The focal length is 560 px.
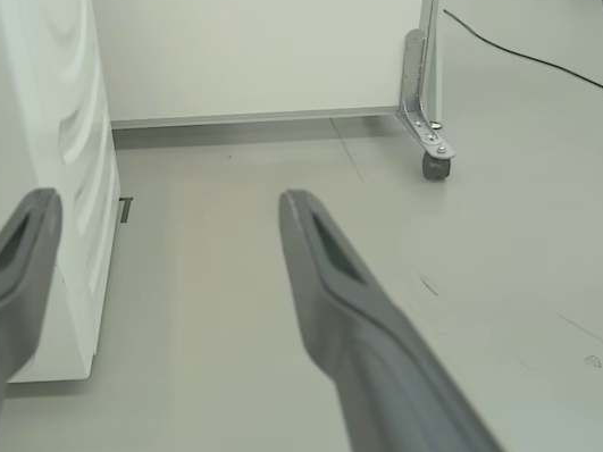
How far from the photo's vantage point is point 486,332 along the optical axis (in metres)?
0.76

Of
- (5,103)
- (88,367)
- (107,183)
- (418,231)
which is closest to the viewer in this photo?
(5,103)

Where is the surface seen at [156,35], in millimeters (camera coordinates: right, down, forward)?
(-255, -344, 958)

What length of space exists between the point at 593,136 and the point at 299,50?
59.8cm

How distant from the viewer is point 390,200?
1017mm

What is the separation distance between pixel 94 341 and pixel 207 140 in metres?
0.65

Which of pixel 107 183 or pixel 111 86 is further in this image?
pixel 111 86

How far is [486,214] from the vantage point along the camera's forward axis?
3.254 feet

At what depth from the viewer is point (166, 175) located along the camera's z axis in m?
1.06

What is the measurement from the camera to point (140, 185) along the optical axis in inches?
40.10

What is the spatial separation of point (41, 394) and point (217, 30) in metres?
0.68

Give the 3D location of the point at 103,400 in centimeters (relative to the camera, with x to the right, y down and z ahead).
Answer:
(-22.6, 20.4, 62.0)

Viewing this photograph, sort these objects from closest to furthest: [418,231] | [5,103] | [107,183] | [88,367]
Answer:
[5,103]
[88,367]
[107,183]
[418,231]

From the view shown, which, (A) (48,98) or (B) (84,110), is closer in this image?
(A) (48,98)

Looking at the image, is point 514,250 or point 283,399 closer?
point 283,399

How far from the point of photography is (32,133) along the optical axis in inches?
17.36

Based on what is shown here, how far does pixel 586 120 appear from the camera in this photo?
4.243ft

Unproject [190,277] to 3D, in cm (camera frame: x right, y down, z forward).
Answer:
(-16.2, 7.6, 81.3)

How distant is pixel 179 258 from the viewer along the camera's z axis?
2.796ft

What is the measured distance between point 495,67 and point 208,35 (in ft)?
2.86

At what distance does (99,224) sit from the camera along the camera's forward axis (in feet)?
2.25

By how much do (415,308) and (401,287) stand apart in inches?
1.68

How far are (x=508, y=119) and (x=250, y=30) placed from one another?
23.60 inches
